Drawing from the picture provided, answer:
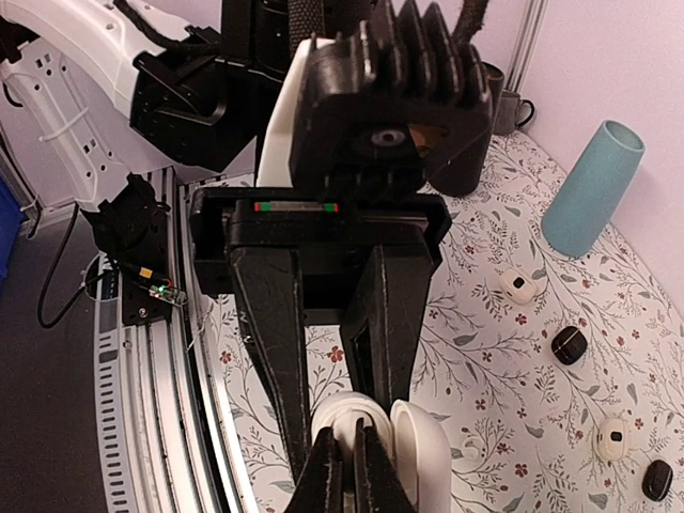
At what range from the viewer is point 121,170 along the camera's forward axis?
340 mm

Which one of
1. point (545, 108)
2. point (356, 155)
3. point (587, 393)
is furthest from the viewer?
point (545, 108)

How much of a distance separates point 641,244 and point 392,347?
661 millimetres

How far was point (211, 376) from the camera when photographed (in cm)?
38.5

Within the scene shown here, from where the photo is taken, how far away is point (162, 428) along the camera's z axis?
339mm

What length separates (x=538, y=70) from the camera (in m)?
0.63

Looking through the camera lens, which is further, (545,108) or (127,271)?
(545,108)

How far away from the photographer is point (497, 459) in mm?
332

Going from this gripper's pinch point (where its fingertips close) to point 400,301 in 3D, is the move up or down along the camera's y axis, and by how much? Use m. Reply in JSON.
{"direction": "up", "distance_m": 0.037}

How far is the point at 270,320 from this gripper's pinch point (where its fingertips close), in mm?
42

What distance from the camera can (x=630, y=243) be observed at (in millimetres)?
535

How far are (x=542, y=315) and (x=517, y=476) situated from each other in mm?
219

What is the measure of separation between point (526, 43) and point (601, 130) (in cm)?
36.8

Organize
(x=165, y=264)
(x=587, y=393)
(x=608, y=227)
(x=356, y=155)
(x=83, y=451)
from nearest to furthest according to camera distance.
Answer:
(x=356, y=155) < (x=83, y=451) < (x=587, y=393) < (x=165, y=264) < (x=608, y=227)

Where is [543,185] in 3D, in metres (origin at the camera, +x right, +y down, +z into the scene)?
(0.382, -0.132, 0.619)

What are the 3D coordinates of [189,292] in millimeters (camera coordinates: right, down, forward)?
(-203, 50, 451)

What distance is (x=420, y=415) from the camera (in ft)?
0.30

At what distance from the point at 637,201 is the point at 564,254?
19.4 cm

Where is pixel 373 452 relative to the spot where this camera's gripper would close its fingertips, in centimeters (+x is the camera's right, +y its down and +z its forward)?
(0.6, -0.6, -1.6)

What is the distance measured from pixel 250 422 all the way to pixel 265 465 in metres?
0.05

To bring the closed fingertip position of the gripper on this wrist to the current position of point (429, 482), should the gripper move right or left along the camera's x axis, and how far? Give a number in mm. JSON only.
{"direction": "right", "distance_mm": 22}

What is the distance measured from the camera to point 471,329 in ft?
1.42

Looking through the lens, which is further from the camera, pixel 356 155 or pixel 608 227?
pixel 608 227

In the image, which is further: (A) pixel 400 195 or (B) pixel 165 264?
(B) pixel 165 264

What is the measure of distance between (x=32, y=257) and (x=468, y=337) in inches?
27.38

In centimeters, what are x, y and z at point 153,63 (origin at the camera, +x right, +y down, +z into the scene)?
(-11.2, -11.2, 17.4)

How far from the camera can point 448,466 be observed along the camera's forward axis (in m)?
0.09
